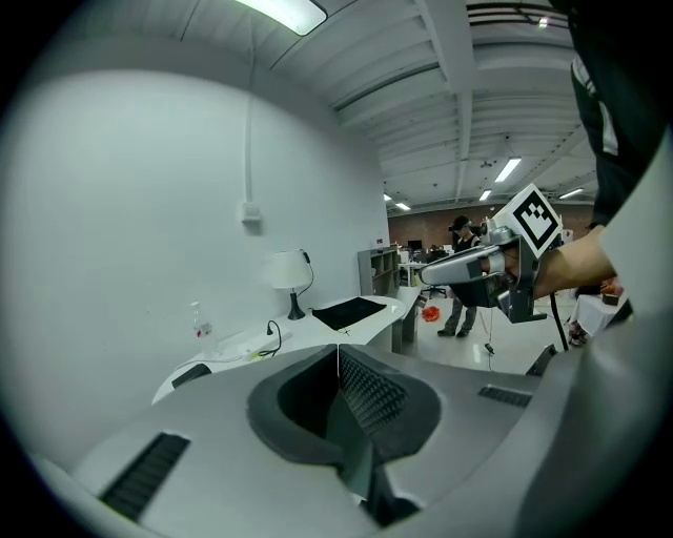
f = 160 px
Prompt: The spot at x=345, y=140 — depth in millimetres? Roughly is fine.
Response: 1372 mm

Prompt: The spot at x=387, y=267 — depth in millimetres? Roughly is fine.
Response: 1850 mm

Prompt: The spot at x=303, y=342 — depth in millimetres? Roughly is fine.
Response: 595 mm

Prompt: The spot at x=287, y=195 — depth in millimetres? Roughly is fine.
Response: 891 mm

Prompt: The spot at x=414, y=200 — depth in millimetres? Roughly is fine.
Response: 4294 mm

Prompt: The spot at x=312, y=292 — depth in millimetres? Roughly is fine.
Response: 1067 mm

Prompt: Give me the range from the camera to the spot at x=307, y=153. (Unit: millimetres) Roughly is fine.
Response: 995 mm

